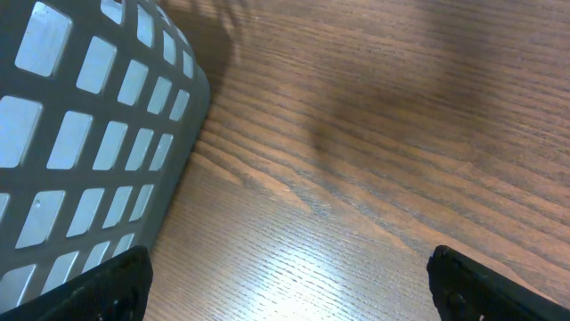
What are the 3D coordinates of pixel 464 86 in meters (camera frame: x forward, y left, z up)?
(0.196, -0.122, 0.051)

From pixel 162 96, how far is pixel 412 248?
0.187 meters

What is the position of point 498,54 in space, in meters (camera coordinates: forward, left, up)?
(0.193, -0.143, 0.072)

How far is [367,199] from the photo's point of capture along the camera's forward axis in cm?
20.5

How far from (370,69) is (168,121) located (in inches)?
5.70

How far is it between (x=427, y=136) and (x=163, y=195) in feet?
0.645

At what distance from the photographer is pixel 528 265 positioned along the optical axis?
0.179 meters

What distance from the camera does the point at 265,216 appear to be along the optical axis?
221 millimetres

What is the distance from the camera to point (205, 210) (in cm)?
23.3

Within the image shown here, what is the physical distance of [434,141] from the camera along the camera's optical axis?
19.8 cm

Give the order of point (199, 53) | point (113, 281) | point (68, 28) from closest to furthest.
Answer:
point (113, 281), point (68, 28), point (199, 53)

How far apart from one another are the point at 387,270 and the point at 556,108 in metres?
0.150

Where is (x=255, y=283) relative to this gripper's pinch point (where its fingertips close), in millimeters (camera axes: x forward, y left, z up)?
(123, 23, -58)

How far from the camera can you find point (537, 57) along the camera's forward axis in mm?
187

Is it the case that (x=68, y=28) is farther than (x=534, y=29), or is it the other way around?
(x=534, y=29)

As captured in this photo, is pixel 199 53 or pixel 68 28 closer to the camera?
pixel 68 28

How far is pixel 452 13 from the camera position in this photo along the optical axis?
0.662 ft

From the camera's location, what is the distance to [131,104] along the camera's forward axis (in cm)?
14.3

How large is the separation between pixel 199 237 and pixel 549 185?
0.806ft

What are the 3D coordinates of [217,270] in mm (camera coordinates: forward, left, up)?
(227, 54, -86)

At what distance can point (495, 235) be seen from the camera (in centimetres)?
18.5

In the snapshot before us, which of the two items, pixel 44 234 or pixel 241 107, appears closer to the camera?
pixel 44 234

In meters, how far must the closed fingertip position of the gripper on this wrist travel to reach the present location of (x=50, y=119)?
0.101

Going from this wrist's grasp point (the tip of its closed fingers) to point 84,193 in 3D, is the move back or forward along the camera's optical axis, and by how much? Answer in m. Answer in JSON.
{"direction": "forward", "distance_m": 0.041}

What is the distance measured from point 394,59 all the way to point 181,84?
0.149 meters

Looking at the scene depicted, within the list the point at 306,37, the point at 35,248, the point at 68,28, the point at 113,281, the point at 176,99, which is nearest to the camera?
the point at 113,281

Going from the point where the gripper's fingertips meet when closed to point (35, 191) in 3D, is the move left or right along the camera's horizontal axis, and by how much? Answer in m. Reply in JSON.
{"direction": "left", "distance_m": 0.097}
